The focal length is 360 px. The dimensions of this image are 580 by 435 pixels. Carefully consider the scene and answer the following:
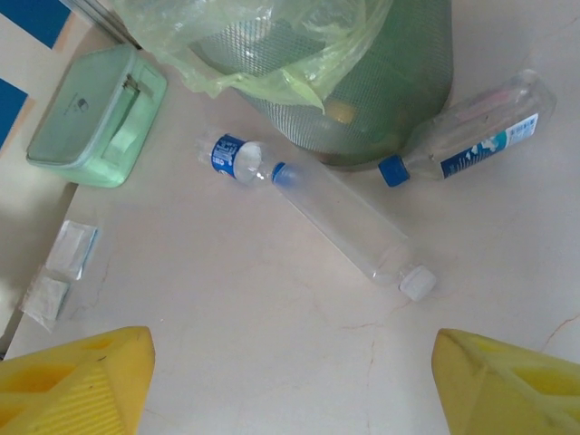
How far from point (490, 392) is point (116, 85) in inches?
27.35

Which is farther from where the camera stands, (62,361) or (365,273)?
(365,273)

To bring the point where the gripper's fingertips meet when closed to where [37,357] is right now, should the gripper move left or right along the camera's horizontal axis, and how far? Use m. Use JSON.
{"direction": "left", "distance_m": 0.053}

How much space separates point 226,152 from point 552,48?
0.39m

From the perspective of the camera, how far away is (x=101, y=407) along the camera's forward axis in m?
0.07

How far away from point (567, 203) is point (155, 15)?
0.36 metres

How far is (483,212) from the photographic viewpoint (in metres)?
0.35

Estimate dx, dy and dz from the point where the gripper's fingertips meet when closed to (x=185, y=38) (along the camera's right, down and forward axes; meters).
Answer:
(-0.062, -0.139, 0.115)

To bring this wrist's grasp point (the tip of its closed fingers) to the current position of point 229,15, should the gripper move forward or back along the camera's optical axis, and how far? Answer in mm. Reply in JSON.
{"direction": "forward", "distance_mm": 98}

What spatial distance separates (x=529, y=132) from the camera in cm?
33.6

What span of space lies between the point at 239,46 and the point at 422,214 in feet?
0.82

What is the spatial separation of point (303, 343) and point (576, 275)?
260mm

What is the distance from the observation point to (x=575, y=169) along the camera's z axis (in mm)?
324

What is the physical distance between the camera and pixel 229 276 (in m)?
0.47

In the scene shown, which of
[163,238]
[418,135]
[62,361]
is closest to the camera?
[62,361]

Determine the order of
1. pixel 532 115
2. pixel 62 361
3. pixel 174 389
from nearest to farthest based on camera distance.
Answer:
1. pixel 62 361
2. pixel 532 115
3. pixel 174 389

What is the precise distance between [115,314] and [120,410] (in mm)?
535

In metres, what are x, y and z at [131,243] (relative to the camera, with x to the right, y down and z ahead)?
(-0.259, 0.043, 0.589)

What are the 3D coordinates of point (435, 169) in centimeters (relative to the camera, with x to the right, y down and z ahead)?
(14.6, -4.7, 35.3)

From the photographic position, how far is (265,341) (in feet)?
1.35

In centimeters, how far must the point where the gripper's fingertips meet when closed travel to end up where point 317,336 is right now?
30.8

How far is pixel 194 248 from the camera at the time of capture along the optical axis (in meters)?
0.52

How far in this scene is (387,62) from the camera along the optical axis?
273 millimetres

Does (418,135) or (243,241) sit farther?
(243,241)

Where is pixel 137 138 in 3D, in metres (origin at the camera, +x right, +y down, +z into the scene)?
(-0.277, -0.146, 0.651)

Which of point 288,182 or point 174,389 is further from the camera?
point 174,389

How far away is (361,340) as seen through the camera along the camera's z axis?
362mm
